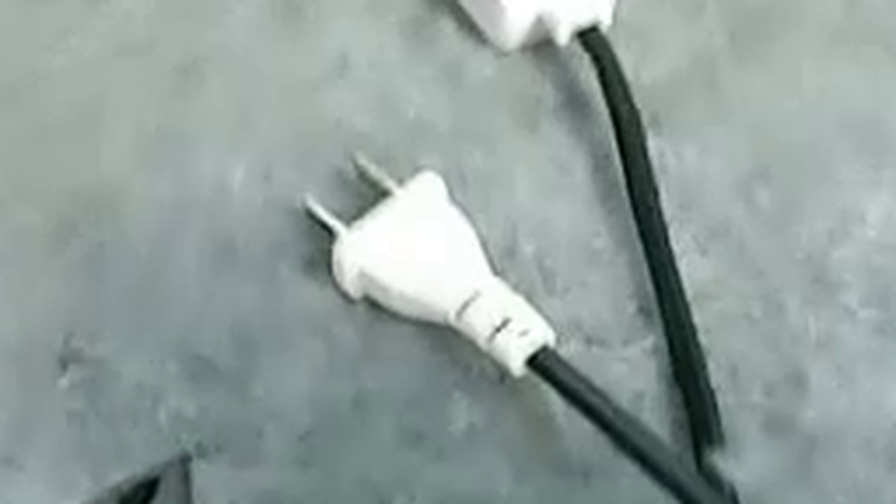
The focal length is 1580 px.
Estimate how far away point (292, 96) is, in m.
0.304
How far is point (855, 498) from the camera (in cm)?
25.1
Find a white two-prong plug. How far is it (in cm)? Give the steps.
Pixel: (411, 257)
Opposite edges: (383, 306), (476, 237)
Span in the image = sqrt((476 - 383)^2 + (306 - 237)^2) = 116 px
Physical span: about 2.0 cm
Depth = focal length * physical span / span in the image = 1580 * 2.0 / 116 = 27.2 cm
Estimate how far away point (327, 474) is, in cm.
26.1
